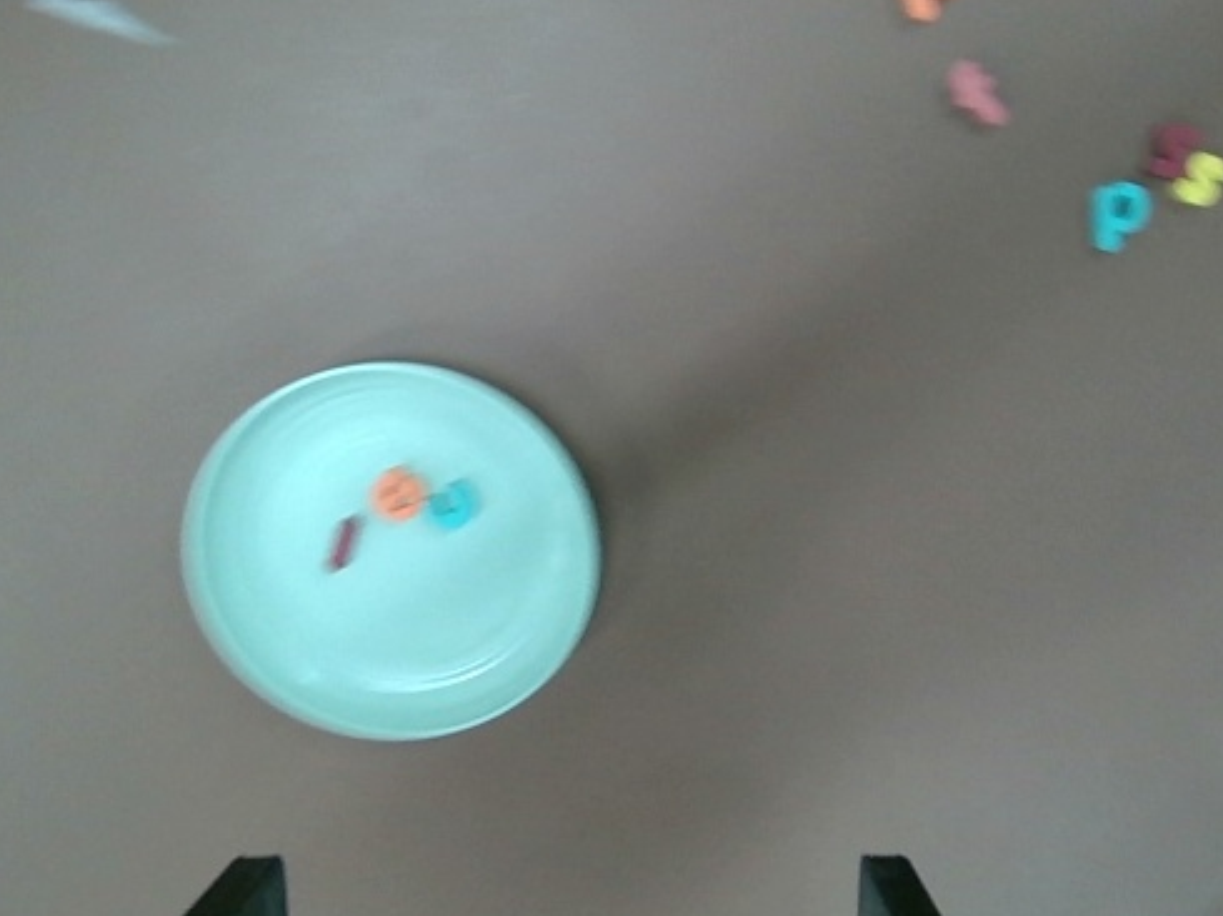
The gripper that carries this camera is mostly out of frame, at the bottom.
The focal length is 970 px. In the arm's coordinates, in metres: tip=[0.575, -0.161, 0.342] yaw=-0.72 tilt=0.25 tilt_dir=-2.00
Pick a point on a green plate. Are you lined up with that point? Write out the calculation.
Green plate: at (388, 541)
Going straight down, the gripper lands at: (564, 414)
Error right in the picture ~ -0.091 m
Error up in the picture ~ -0.060 m
Picture right, in the arm's axes = (cos(yaw), sin(yaw)) = (cos(-0.72), sin(-0.72)) = (0.752, -0.659)
Picture up, in the arm's axes = (-sin(yaw), cos(yaw)) = (0.659, 0.752)
Move = error right * picture right + error up * picture up = -0.091 * (0.752, -0.659) + (-0.060) * (0.659, 0.752) = (-0.108, 0.015) m
Target = tip + move = (0.575, -0.161) + (-0.108, 0.015) = (0.467, -0.146) m
Length of the move = sqrt((-0.108)**2 + 0.015**2) = 0.109 m
Lined up (within 0.02 m)? 0.109 >= 0.02, so no
